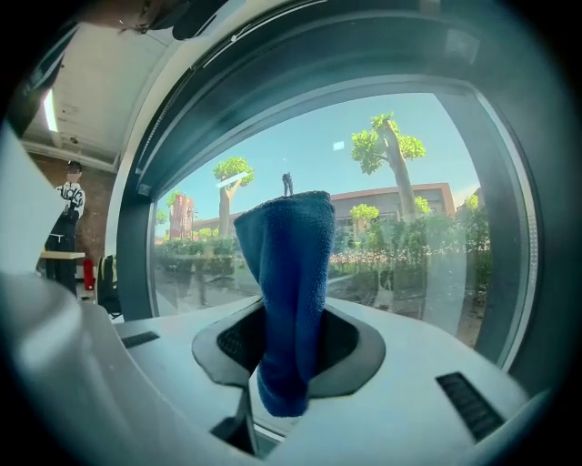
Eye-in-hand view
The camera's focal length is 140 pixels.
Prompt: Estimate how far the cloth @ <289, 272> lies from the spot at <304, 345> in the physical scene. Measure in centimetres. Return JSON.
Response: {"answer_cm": 4.9}

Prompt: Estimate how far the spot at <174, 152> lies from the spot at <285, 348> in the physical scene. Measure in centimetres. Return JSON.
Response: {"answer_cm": 38.2}

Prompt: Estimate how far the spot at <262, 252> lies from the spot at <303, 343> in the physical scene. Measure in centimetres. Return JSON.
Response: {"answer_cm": 6.3}

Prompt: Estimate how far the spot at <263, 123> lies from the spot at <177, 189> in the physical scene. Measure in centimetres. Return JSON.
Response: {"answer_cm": 32.7}

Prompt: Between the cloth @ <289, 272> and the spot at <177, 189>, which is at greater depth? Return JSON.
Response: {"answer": "spot at <177, 189>"}

